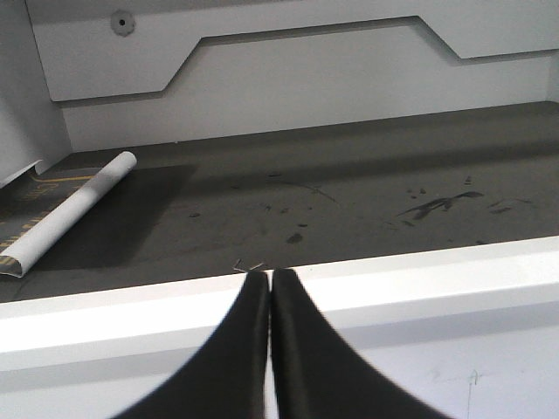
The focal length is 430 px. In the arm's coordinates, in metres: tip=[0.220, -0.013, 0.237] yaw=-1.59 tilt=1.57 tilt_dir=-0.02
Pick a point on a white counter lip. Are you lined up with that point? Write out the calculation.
White counter lip: at (393, 279)
Where the gripper would land if it went straight down: below the picture
Offset right in the picture ≈ 0.099 m
Offset up in the picture ≈ 0.210 m
Picture right, in the arm's axes = (cos(yaw), sin(yaw)) = (cos(-1.59), sin(-1.59)) = (-0.019, -1.000)
Picture up, in the arm's axes = (-sin(yaw), cos(yaw)) = (1.000, -0.019)
Move = offset right · picture right + offset up · picture up = 0.099 · (-0.019, -1.000) + 0.210 · (1.000, -0.019) = (0.208, -0.103) m
Target = tip + move = (0.220, -0.013) + (0.208, -0.103) = (0.428, -0.116) m
Length of the move = √(0.208² + (-0.103)²) = 0.232 m
Lined up (within 0.02 m)? 0.232 ≥ 0.02, so no
